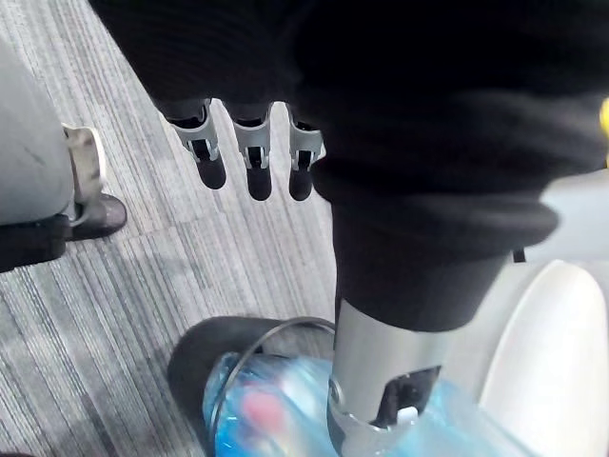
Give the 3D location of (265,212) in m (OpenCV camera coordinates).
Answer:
(-0.094, -0.050, 0.579)

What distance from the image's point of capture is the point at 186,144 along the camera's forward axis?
0.490 feet

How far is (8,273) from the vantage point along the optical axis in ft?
1.190

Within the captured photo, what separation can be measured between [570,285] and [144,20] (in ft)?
2.394

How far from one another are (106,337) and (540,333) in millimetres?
681

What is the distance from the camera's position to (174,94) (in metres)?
0.084

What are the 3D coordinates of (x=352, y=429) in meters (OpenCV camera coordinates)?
(0.012, 0.058, 0.087)

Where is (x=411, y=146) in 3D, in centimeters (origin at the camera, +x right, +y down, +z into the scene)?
(1.7, -1.6, 5.0)

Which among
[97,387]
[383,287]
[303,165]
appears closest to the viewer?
[383,287]

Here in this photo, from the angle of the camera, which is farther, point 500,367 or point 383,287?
point 500,367

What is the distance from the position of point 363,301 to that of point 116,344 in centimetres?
49.2

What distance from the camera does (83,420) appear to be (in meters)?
0.394

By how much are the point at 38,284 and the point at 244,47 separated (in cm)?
48.7

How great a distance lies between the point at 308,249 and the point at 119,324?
0.359m

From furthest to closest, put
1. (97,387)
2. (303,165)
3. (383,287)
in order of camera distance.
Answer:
(97,387)
(303,165)
(383,287)

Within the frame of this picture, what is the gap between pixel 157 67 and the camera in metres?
0.072

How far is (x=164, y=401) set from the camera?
45.4cm

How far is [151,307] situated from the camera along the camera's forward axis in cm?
45.9

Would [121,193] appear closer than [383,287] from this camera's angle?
No

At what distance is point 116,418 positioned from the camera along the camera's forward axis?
1.366 ft

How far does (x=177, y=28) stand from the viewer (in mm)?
60

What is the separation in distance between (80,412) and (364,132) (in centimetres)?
54.0

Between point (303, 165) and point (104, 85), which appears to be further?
point (104, 85)
